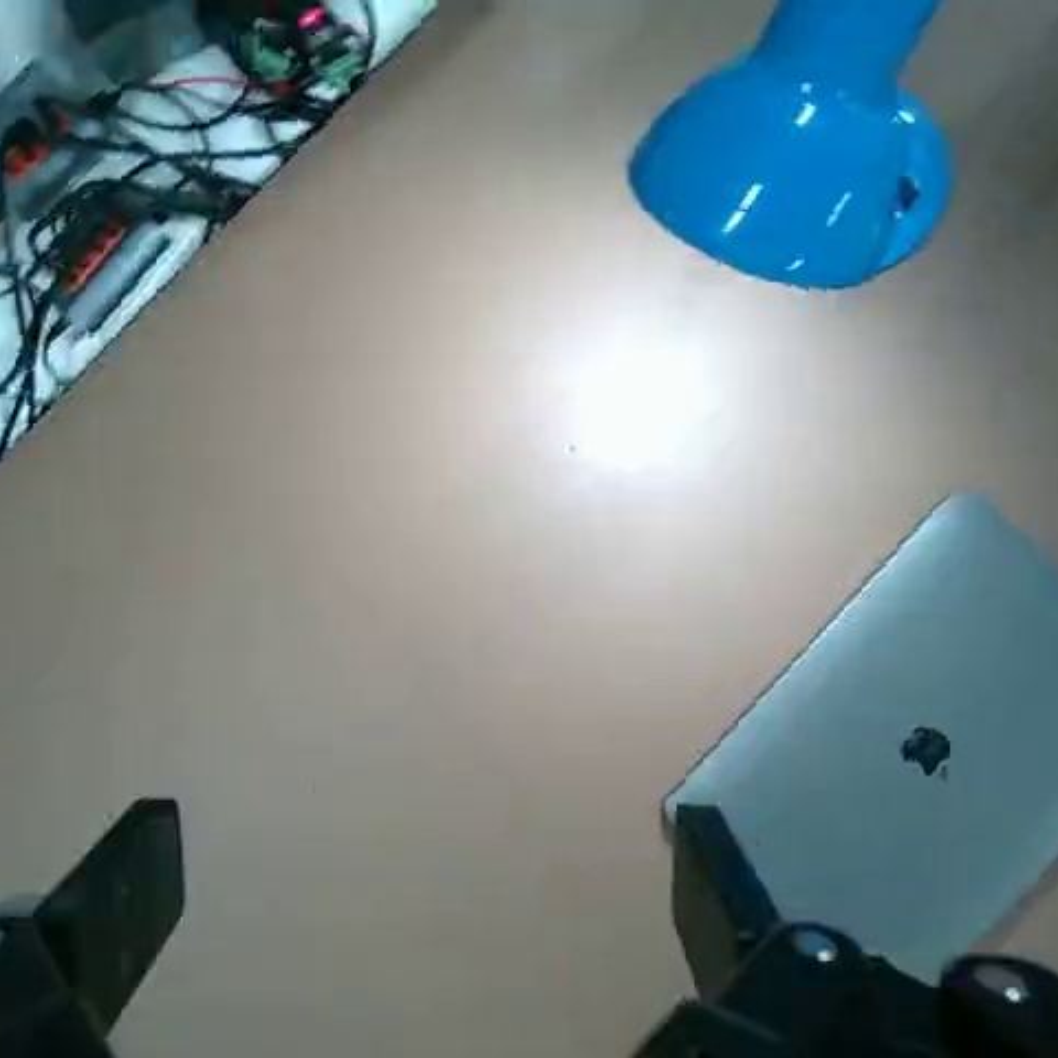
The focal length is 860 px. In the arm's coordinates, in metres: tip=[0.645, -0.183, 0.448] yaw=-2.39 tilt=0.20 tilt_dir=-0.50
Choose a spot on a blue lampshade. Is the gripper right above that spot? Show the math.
Blue lampshade: pixel (794, 166)
Spot straight below the gripper: (517, 652)
Gap right in the image ~ 0.112 m
Gap up in the image ~ 0.193 m
Image right, in the arm's axes = (cos(yaw), sin(yaw)) = (cos(-2.39), sin(-2.39)) = (-0.731, -0.683)
Image up, in the arm's axes = (-sin(yaw), cos(yaw)) = (0.683, -0.731)
Move = gap right * image right + gap up * image up = 0.112 * (-0.731, -0.683) + 0.193 * (0.683, -0.731) = (0.050, -0.218) m
Goal = tip + move = (0.645, -0.183) + (0.050, -0.218) = (0.695, -0.401) m
Distance to move = sqrt(0.050**2 + (-0.218)**2) = 0.224 m
Lined up (within 0.02 m)? 0.224 >= 0.02, so no
